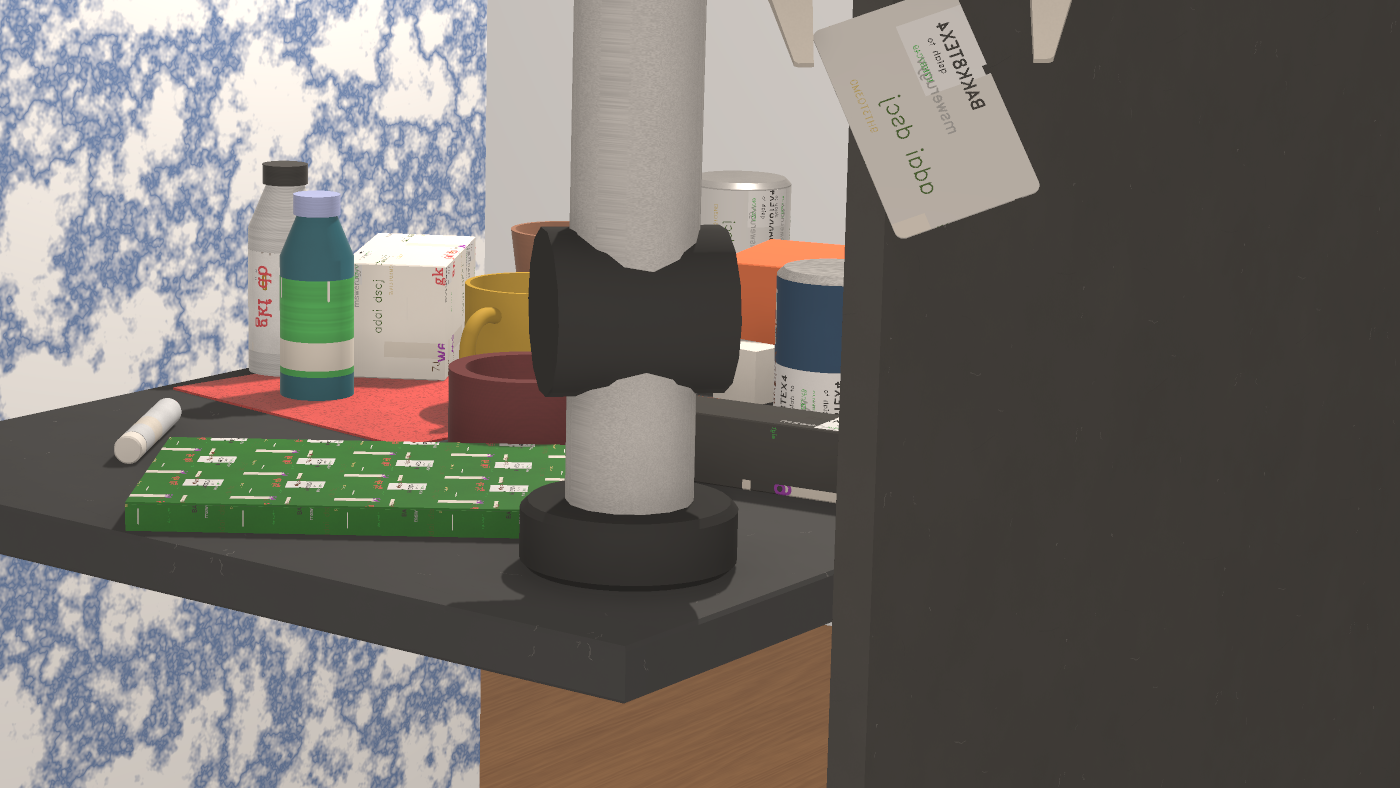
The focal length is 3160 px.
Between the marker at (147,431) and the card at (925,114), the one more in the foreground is the card.
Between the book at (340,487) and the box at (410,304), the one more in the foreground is the book.
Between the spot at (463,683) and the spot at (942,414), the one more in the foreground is the spot at (942,414).
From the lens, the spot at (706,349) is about 5.2 feet away.
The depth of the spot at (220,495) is 5.6 feet.
